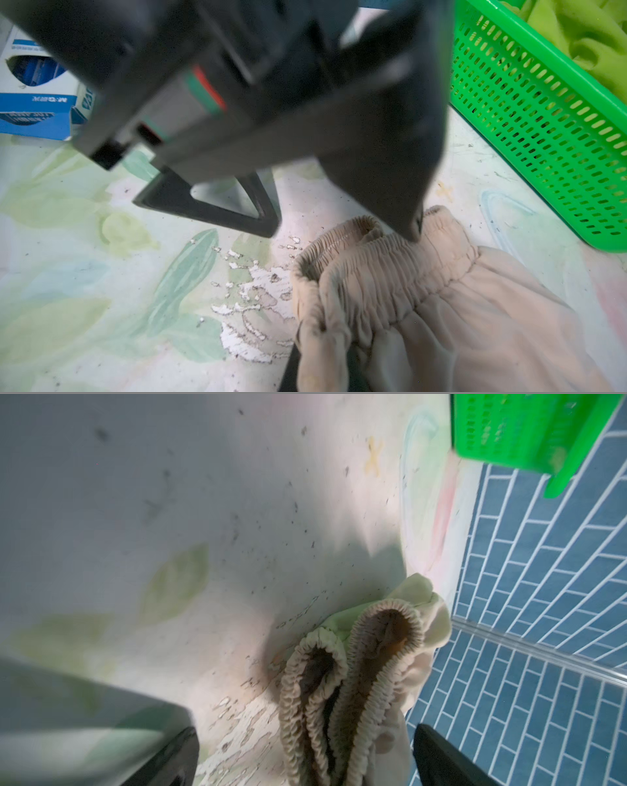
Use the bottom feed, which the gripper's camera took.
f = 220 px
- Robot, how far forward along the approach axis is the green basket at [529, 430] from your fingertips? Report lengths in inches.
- approximately 5.9 inches
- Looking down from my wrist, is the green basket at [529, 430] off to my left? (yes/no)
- no
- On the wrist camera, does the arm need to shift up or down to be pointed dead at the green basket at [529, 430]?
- up
